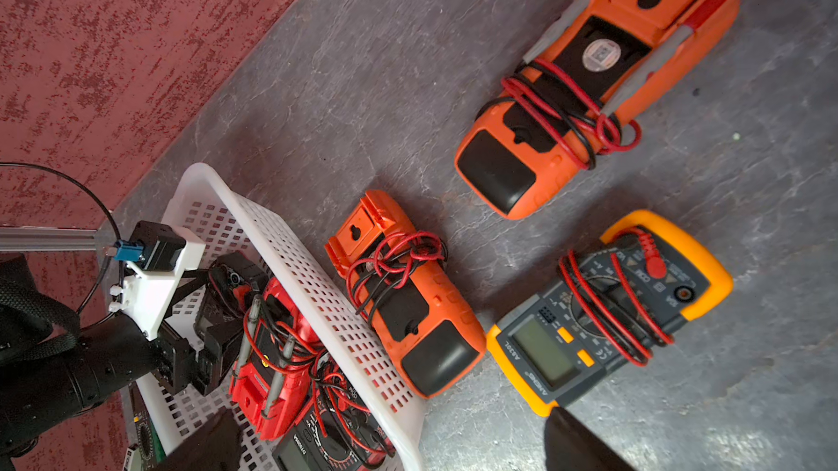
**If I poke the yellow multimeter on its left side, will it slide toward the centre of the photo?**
no

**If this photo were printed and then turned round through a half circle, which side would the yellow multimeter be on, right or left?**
left

